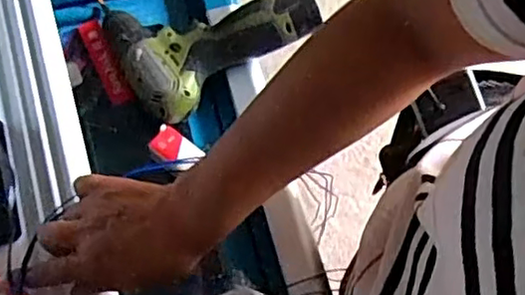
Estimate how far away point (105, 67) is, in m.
0.649
